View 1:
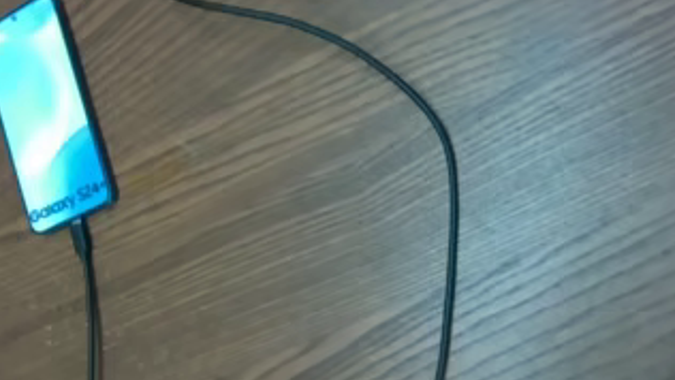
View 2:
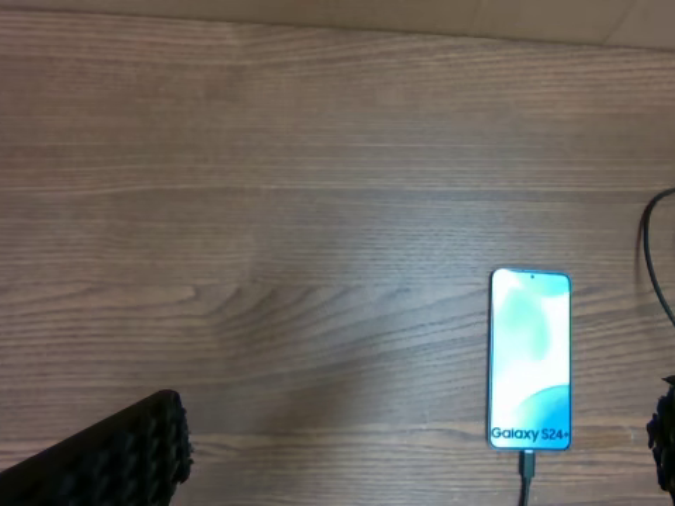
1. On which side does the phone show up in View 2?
Right.
